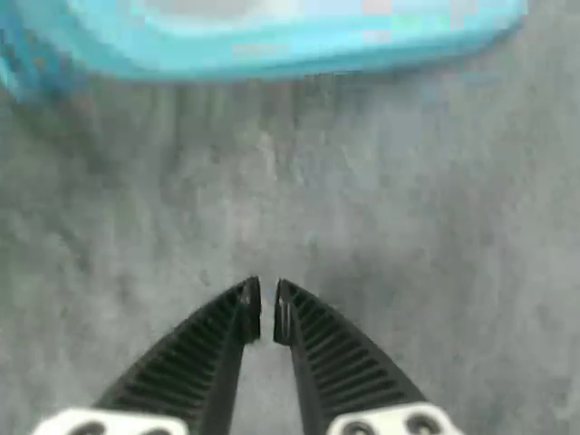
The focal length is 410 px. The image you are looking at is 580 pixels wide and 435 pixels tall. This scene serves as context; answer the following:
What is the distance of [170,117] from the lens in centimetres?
18.4

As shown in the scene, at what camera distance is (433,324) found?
0.20 metres

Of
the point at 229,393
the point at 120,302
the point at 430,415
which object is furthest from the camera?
the point at 120,302

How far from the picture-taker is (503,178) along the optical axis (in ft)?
0.68

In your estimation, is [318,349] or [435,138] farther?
[435,138]

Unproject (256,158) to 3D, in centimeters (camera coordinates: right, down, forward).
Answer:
(-1.9, -2.8, 18.9)

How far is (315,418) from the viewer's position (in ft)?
0.26

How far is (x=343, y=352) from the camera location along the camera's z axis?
0.318 feet

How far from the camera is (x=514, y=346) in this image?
0.672ft

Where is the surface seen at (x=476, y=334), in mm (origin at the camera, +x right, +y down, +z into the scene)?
(88, 58, 202)

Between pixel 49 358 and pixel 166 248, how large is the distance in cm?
6.6

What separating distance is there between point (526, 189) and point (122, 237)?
197mm

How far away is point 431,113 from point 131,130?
0.14 metres

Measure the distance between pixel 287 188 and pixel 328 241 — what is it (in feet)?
0.10

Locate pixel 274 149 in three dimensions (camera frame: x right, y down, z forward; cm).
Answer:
(-1.1, -3.2, 19.0)

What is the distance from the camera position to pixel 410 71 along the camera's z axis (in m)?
0.20

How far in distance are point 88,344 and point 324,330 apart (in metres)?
0.12

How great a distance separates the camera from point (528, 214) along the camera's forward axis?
0.687 feet

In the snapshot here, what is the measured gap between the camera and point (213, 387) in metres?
0.09

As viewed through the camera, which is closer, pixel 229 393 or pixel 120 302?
pixel 229 393

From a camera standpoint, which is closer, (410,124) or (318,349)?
(318,349)

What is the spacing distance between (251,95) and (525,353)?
0.607 feet

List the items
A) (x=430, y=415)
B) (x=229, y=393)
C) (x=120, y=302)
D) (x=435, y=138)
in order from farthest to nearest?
(x=435, y=138)
(x=120, y=302)
(x=229, y=393)
(x=430, y=415)
